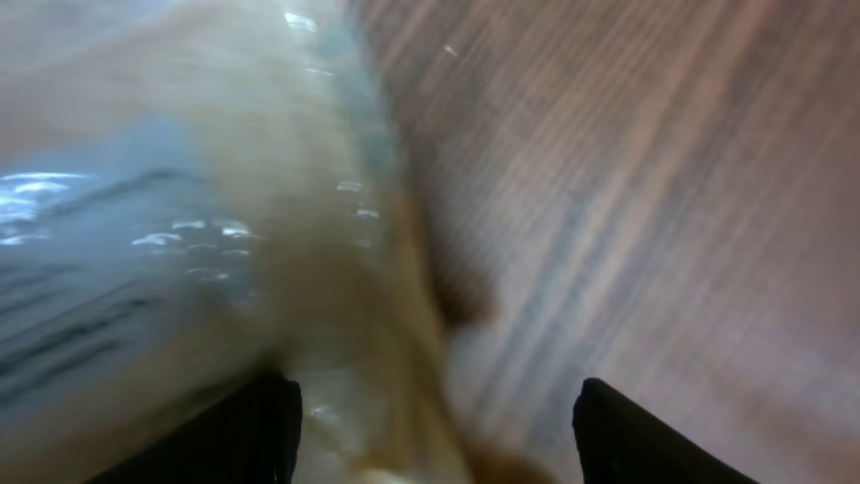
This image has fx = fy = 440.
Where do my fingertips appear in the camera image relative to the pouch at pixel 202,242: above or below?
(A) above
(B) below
(B)
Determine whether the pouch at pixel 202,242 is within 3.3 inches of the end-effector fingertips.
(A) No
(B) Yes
(B)
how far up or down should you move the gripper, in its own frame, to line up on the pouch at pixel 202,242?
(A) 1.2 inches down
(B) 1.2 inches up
(B)
